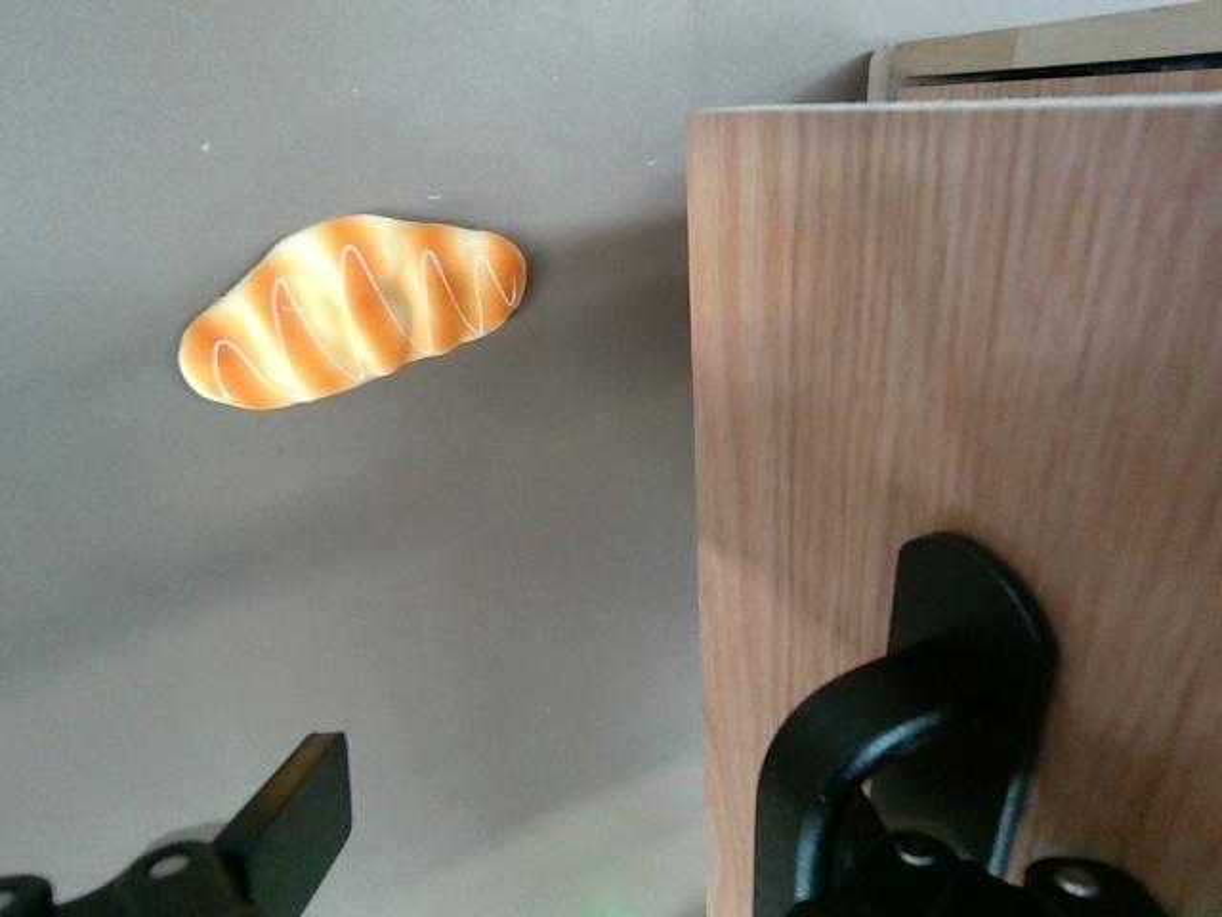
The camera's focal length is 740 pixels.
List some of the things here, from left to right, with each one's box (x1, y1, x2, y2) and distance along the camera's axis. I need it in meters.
- bread roll: [179, 216, 525, 411], 0.275 m
- wooden cabinet: [689, 97, 1222, 917], 0.110 m
- wooden cabinet: [869, 0, 1222, 101], 0.236 m

